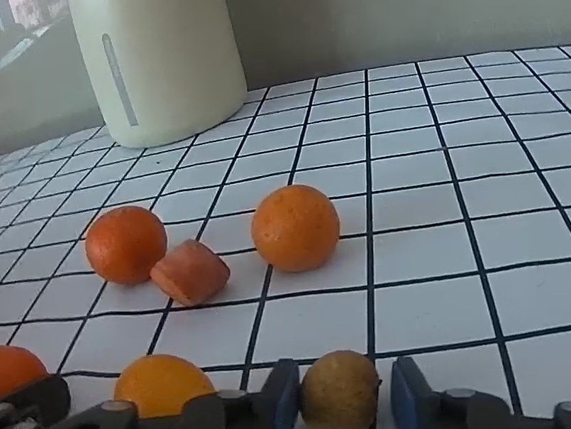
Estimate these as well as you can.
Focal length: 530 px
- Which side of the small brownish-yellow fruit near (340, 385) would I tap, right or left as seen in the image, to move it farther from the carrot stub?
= left
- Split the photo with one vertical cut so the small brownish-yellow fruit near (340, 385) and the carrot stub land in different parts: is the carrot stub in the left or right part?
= left
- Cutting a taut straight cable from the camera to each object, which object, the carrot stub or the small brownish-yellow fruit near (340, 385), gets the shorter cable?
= the small brownish-yellow fruit
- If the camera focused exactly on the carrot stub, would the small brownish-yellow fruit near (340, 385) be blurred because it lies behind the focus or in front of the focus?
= in front of the focus
